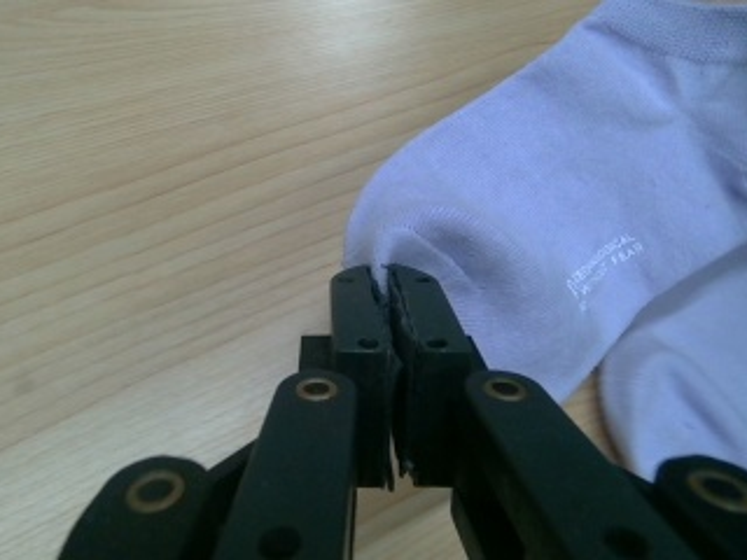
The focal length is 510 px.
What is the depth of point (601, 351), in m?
0.149
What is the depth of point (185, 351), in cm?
16.1
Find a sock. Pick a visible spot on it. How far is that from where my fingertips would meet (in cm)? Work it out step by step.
Where the fingertips would meet: pixel (370, 313), depth ≈ 11.4 cm
Sock: pixel (631, 157), depth ≈ 15.7 cm
Ahead = object depth - fingertip depth = 15.7 - 11.4 = 4.3 cm
Right of the fingertips ≈ 8.5 cm
Down from the fingertips ≈ -4.6 cm
Straight-line distance = √(ahead² + right² + down²) = √(4.3² + 8.5² + (-4.6)²) = 10.6 cm
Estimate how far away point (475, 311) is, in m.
0.125
